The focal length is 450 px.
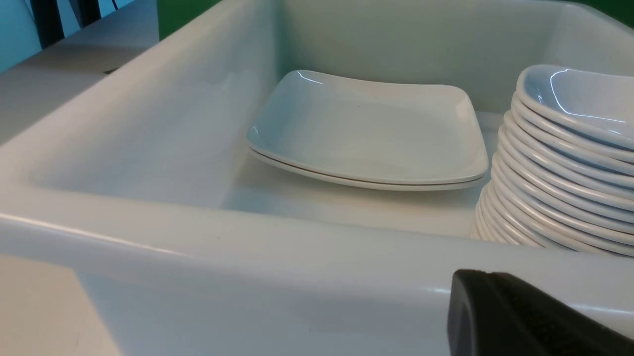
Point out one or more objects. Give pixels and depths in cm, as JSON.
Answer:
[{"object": "deep white plastic tub", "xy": [198, 237], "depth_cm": 15.0}]

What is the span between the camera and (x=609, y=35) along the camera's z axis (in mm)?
436

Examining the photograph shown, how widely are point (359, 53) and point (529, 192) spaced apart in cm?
37.2

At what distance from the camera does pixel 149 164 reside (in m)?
0.27

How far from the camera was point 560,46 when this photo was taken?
0.52m

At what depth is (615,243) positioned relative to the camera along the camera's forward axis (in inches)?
8.94

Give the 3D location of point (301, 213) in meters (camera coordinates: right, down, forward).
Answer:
(-0.014, 0.025, 0.377)

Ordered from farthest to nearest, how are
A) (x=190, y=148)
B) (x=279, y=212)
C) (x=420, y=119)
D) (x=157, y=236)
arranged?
(x=420, y=119), (x=279, y=212), (x=190, y=148), (x=157, y=236)

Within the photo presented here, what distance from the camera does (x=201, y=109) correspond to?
338 millimetres

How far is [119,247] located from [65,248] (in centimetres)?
2.2

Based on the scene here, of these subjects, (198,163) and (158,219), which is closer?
(158,219)

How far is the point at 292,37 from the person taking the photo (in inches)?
22.69

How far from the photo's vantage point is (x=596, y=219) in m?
0.23

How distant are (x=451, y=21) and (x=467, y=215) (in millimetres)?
271

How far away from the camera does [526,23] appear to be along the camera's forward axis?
529 millimetres

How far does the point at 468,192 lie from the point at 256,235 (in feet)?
1.02

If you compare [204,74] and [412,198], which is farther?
[412,198]

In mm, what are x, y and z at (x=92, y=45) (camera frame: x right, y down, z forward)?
(-377, -231, 751)
